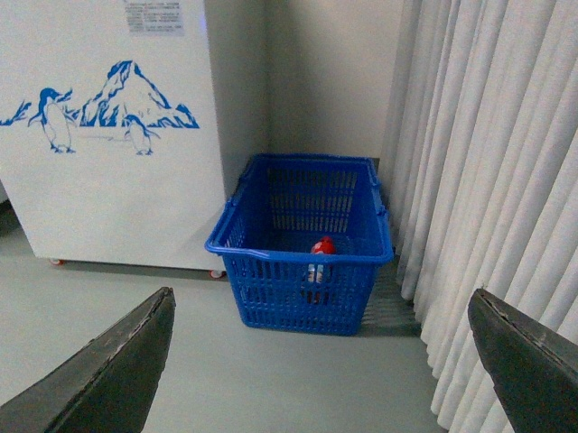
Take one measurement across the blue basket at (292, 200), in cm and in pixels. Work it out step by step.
Actual span ≈ 33.6 cm
Edges: (210, 236), (391, 249)
Apparent span = √((391 − 210)² + (249 − 236)²) = 181 px
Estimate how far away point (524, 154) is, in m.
0.393
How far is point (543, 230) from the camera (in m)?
0.367
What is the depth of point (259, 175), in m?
0.909
